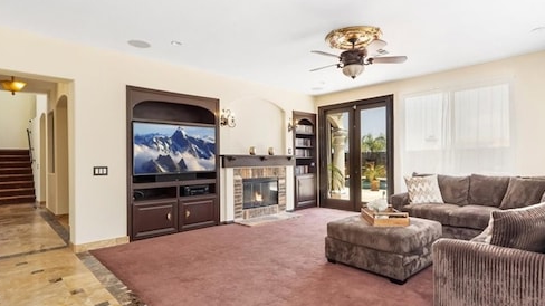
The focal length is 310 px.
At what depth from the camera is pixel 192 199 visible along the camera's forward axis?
5596 millimetres

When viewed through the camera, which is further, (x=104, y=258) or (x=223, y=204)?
(x=223, y=204)

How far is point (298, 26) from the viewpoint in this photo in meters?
3.73

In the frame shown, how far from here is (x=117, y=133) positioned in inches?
192

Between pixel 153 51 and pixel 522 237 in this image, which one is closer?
pixel 522 237

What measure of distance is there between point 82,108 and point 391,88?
551 centimetres

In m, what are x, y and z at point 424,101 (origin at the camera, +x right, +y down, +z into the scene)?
(2.96, -1.00, 5.76)

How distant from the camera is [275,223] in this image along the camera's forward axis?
5.90 meters

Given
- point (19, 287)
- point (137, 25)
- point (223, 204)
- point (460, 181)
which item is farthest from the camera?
point (223, 204)

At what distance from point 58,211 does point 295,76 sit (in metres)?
5.88

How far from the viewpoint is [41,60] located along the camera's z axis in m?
4.26

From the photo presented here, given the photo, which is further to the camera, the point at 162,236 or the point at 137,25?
the point at 162,236

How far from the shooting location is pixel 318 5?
3.18m

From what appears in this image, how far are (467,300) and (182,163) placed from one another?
4.66 m

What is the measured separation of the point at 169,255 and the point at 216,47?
293cm

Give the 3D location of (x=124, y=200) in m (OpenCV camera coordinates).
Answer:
(-2.23, 0.73, 4.89)

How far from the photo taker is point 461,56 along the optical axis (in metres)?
4.73

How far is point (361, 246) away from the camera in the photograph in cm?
326

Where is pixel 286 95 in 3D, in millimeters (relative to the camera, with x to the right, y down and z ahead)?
(356, -1359, 7331)

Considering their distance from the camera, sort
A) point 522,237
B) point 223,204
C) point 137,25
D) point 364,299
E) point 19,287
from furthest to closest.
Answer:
point 223,204 > point 137,25 > point 19,287 > point 364,299 > point 522,237

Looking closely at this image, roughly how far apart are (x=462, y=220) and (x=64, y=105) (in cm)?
772

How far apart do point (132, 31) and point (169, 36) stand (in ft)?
1.41

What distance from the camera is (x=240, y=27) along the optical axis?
3.84 m
